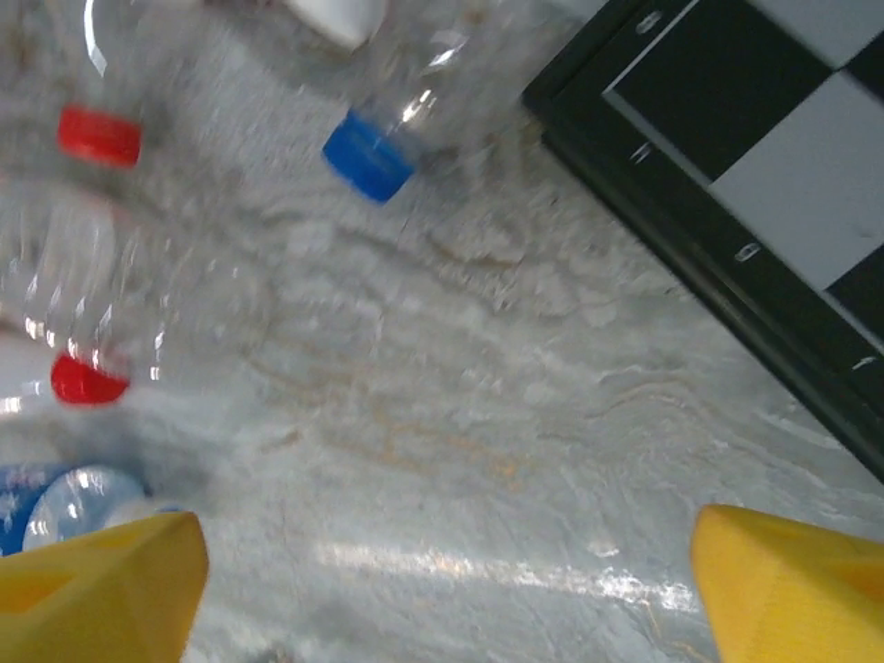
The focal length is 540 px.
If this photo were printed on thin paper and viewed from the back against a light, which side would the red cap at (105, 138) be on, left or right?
Right

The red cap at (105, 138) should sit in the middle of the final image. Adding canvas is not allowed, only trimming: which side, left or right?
Right

